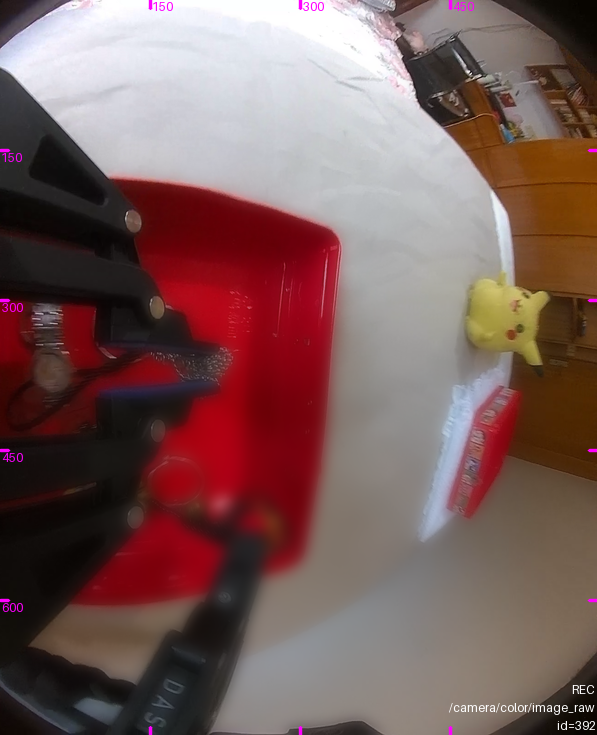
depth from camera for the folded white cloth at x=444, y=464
It's about 437 mm away.
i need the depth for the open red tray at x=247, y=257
Maybe 198 mm.
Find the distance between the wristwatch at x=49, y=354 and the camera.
123 mm or so.
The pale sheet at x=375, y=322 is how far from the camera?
I'd say 287 mm.
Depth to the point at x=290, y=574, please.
The camera is 286 mm from the point at x=290, y=574.
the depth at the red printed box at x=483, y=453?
About 417 mm from the camera.
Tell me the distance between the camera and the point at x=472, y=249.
It's roughly 420 mm from the lens.
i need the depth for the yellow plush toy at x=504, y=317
341 mm, roughly.
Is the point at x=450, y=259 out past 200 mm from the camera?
Yes
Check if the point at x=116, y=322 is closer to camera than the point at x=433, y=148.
Yes
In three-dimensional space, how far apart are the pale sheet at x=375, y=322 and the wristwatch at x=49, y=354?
289 mm or so.
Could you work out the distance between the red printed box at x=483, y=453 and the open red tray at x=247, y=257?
It's about 522 mm.
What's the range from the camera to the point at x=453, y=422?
Estimated at 430 mm.
